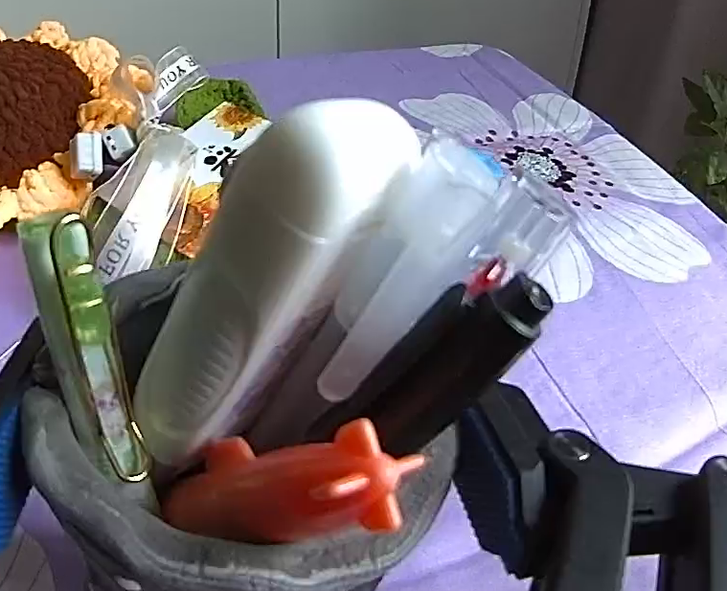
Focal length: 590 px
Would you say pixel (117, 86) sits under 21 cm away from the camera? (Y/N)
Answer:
N
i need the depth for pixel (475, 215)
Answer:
6.9 cm
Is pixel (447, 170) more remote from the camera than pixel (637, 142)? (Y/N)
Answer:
N
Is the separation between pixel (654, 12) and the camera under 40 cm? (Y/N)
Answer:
N
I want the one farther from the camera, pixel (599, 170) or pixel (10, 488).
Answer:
pixel (599, 170)
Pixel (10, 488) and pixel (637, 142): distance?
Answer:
101.1 cm
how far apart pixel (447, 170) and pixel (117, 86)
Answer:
32.0 cm
